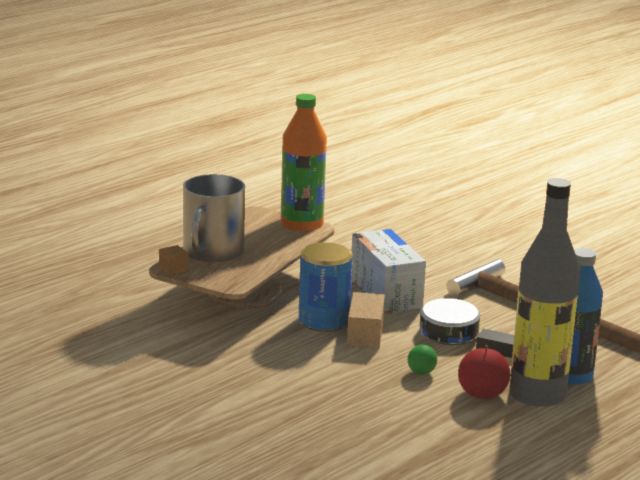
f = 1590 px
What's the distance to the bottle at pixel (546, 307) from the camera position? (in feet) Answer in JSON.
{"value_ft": 6.6}

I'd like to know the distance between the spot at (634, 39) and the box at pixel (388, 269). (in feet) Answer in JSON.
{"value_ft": 5.3}

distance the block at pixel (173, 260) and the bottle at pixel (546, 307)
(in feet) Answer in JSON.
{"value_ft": 1.8}

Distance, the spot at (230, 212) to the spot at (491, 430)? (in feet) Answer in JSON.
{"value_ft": 1.7}

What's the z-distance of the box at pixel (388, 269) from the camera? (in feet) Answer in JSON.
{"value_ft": 7.5}

